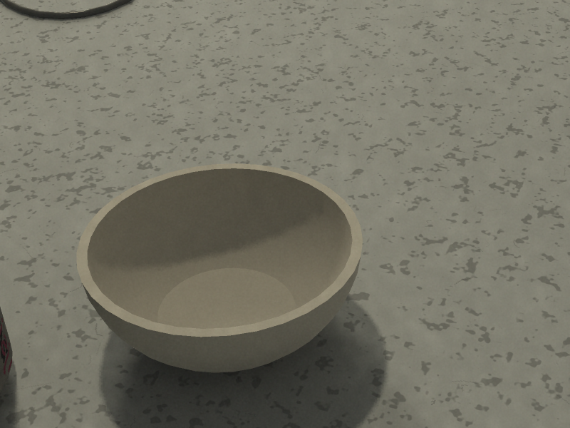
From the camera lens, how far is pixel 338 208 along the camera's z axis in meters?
0.270

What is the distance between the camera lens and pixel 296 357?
26.3cm

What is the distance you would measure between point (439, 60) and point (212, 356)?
237mm

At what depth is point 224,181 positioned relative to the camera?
0.955 feet

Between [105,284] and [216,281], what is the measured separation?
0.039m

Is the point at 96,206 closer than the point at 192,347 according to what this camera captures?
No

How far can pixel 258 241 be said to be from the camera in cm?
29.3

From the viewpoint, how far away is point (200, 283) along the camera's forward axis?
285 millimetres

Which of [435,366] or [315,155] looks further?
[315,155]

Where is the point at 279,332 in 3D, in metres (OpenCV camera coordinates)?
(-0.001, 0.031, 0.230)

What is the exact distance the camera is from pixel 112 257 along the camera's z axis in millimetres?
272

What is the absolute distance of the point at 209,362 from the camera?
0.765ft

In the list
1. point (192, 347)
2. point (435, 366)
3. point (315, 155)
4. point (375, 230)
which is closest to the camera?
point (192, 347)

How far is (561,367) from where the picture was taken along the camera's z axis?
256 mm

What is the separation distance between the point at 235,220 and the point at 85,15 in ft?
0.753

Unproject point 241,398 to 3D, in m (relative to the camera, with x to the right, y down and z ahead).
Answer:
(-0.012, 0.052, 0.250)

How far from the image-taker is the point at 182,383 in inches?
10.05

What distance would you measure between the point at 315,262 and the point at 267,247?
0.77 inches

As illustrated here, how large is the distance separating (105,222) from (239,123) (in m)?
0.121

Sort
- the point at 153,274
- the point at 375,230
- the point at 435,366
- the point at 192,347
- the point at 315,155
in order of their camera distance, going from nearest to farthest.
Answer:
the point at 192,347 < the point at 435,366 < the point at 153,274 < the point at 375,230 < the point at 315,155

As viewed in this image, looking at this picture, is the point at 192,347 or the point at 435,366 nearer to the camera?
the point at 192,347

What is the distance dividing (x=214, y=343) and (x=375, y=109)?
18.5 cm

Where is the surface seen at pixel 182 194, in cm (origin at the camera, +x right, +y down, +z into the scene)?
(-3.3, -0.6, 29.0)
